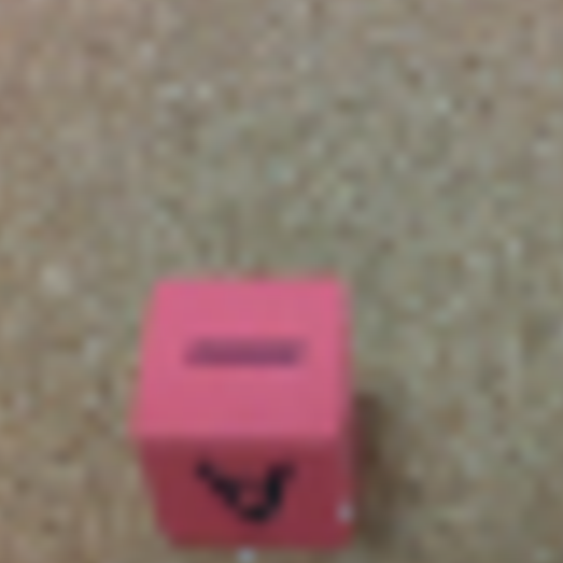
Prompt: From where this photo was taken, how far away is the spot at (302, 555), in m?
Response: 0.271 m

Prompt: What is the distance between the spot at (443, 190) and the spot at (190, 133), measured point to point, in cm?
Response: 6.0 cm

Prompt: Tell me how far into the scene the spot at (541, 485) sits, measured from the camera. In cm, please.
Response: 27.5 cm

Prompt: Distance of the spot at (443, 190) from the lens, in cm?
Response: 32.2 cm

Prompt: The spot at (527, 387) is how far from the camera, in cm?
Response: 28.9 cm

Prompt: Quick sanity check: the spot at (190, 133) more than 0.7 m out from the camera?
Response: nope

